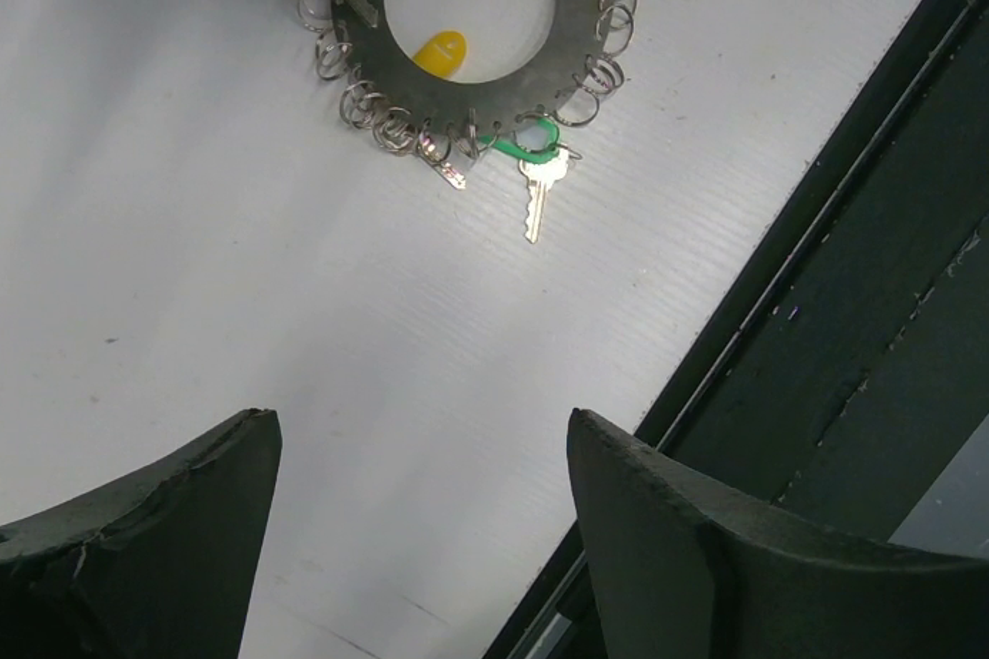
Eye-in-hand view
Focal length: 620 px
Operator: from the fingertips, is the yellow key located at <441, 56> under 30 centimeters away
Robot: yes
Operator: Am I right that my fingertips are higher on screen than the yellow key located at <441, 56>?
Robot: no
